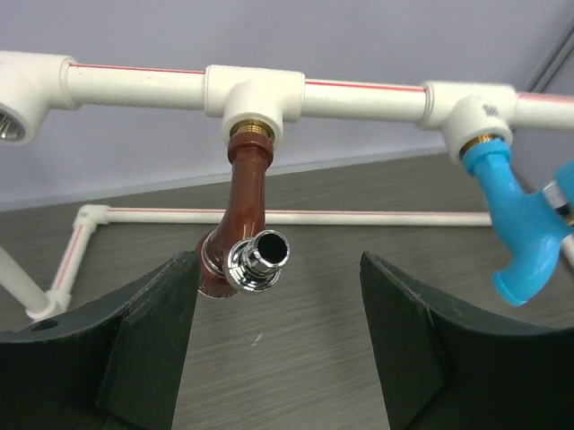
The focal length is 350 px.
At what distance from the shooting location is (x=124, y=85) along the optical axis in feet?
0.73

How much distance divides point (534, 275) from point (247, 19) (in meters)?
0.51

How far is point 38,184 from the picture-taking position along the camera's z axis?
24.91 inches

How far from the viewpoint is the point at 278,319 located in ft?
1.77

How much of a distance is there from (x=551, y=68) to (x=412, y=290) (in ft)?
2.92

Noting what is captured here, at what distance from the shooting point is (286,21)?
0.54m

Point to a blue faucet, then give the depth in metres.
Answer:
(518, 228), 0.188 metres

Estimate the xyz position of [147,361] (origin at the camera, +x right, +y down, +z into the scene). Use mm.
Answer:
(-37, 38, 91)

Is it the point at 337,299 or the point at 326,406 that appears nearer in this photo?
the point at 326,406

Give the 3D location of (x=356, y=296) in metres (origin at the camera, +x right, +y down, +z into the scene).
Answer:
(0.112, 0.131, 0.576)

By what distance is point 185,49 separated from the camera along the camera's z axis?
0.53 meters

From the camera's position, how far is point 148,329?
0.09 meters

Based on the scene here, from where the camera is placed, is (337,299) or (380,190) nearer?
(337,299)

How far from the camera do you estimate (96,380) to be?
0.07 meters

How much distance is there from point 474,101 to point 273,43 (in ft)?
1.35

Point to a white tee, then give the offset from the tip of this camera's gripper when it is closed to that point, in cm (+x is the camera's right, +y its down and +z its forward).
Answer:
(254,94), offset (-1.7, -9.4, 6.7)

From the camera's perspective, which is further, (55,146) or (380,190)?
(380,190)

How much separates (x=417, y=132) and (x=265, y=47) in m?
0.42

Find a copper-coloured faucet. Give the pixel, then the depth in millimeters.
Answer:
[247, 184], 187 millimeters

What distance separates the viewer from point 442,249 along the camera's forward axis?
0.66 m
